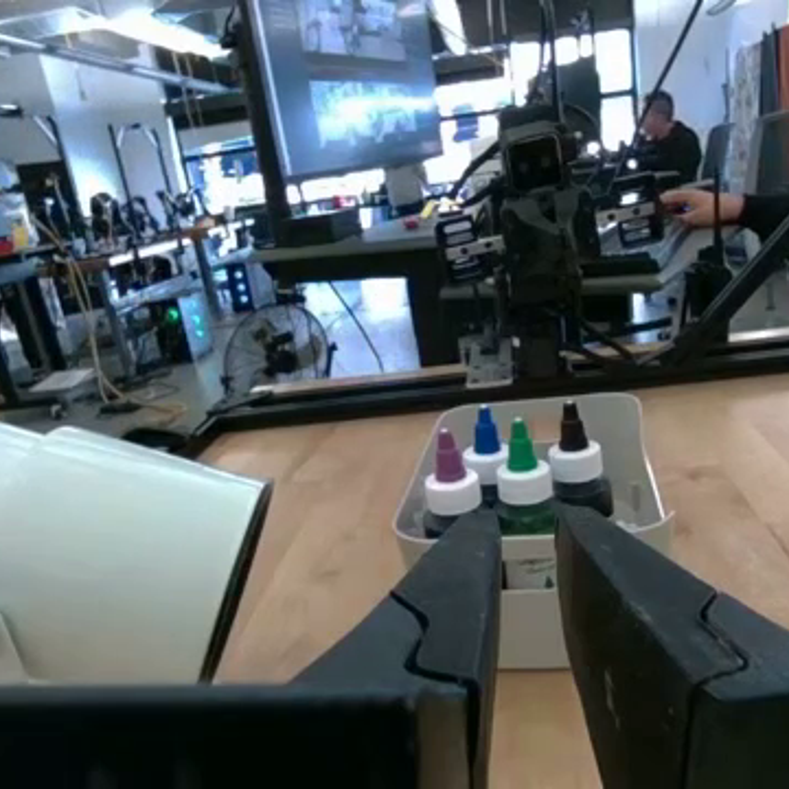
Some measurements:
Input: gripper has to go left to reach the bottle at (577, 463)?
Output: no
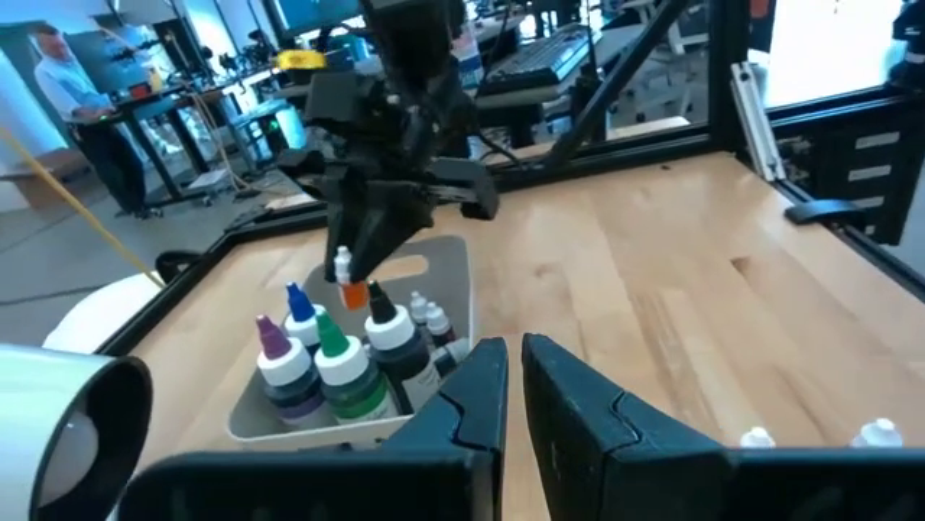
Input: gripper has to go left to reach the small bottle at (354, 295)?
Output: yes
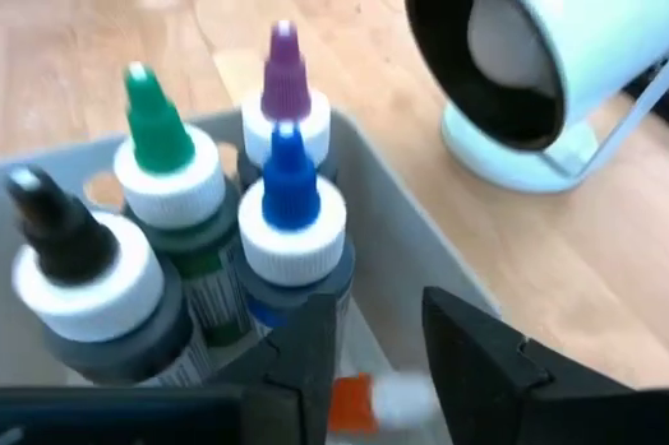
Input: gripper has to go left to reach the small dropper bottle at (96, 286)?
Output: yes
